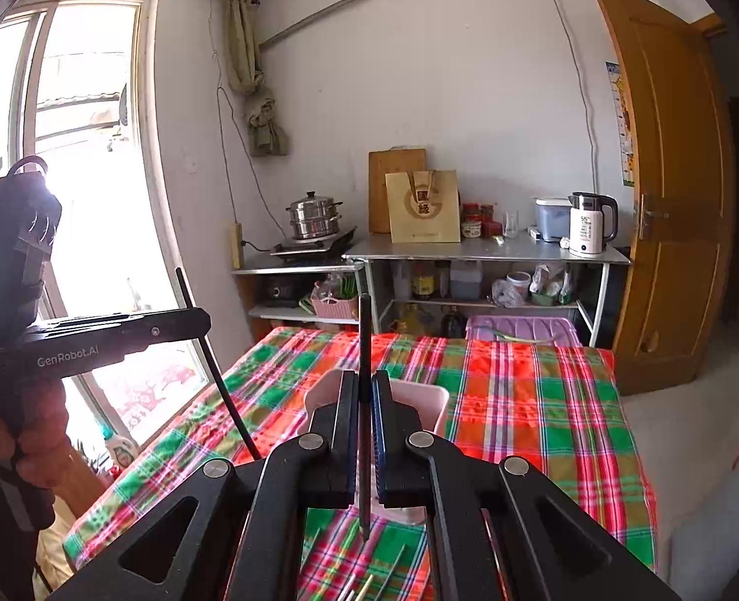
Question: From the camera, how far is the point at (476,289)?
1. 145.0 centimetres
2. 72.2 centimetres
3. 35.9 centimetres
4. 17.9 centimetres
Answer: 1.

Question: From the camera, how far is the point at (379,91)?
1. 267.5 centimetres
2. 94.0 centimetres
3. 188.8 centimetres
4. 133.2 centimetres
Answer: 4.

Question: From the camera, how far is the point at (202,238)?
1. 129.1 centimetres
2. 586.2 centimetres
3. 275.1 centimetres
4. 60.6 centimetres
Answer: 1.

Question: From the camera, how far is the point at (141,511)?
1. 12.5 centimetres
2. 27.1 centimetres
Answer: 2.

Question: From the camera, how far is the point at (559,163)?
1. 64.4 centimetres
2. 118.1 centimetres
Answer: 2.

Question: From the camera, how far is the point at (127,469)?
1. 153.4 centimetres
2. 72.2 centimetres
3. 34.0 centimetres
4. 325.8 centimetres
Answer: 3.

